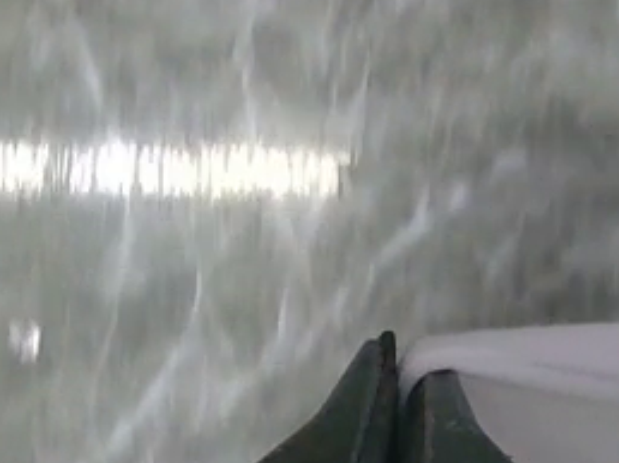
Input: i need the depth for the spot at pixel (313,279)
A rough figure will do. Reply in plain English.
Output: Close to 0.22 m.
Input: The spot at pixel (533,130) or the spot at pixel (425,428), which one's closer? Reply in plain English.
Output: The spot at pixel (425,428), it seems.
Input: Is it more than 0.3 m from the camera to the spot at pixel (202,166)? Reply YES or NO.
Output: NO
